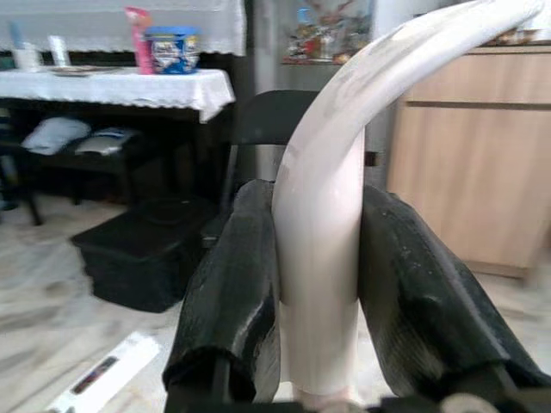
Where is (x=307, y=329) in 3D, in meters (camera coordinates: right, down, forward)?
(0.007, 0.031, 0.084)

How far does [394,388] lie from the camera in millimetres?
66

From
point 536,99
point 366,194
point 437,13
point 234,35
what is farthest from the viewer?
point 234,35

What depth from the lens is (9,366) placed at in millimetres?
1027

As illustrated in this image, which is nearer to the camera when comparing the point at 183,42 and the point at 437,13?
the point at 437,13

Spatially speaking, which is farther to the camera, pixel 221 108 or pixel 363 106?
pixel 221 108

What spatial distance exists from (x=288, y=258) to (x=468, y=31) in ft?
0.178

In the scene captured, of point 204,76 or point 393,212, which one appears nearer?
point 393,212

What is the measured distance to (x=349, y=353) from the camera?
0.305ft

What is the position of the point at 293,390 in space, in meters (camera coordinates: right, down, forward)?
(0.005, 0.054, 0.100)

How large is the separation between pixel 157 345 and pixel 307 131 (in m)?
1.182

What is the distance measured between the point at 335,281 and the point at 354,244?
0.010 m

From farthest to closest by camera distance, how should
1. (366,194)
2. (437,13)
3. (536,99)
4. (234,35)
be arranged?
(234,35) → (536,99) → (366,194) → (437,13)

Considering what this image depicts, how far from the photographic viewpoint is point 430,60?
0.200 ft

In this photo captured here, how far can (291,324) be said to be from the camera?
8.6 centimetres

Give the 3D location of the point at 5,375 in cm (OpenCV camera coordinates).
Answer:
(-78.7, 50.3, 100.6)

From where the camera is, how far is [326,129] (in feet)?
0.216

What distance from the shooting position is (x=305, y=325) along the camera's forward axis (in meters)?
0.084

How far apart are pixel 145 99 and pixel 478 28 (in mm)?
1429

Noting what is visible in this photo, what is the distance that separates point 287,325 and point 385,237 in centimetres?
3.6

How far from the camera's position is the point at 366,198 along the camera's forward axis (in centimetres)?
8.3

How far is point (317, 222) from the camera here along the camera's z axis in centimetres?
7.1

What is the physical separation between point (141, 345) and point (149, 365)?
2.60 inches
